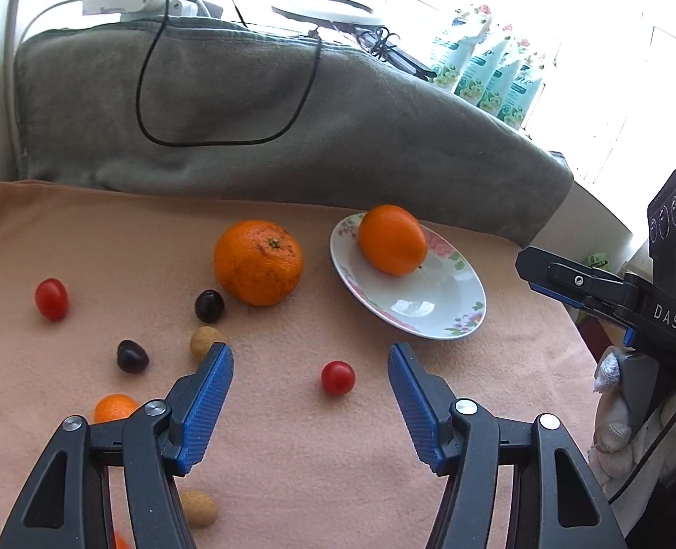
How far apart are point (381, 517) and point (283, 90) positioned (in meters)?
0.350

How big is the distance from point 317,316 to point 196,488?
0.167 m

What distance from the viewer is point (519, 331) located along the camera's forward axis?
1.089 ft

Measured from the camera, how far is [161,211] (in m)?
0.274

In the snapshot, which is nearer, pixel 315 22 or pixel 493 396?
pixel 493 396

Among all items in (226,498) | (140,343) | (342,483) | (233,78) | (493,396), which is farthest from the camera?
(493,396)

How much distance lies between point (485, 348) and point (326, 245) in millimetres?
204

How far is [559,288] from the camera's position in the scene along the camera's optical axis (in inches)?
4.96

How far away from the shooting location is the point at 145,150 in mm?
245

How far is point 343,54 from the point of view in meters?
0.240

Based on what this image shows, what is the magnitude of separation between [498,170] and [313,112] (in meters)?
0.273

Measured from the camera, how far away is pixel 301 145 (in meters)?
0.274

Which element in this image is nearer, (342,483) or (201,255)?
(342,483)

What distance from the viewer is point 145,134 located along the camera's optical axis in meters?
0.221

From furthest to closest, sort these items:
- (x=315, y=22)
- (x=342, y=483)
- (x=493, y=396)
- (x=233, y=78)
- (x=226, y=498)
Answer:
(x=315, y=22) → (x=493, y=396) → (x=233, y=78) → (x=342, y=483) → (x=226, y=498)

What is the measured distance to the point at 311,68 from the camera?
9.27 inches

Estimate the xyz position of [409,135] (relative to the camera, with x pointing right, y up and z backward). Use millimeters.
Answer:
(80, 149, -297)

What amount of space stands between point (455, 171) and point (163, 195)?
0.348 metres

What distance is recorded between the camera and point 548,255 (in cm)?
13.3

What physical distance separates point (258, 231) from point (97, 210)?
0.647ft

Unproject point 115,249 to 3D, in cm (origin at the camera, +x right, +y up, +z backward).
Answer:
(-20.3, 2.3, -22.4)

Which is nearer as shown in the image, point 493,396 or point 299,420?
point 299,420

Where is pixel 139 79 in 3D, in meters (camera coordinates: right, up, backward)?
(-0.160, 0.162, -0.171)
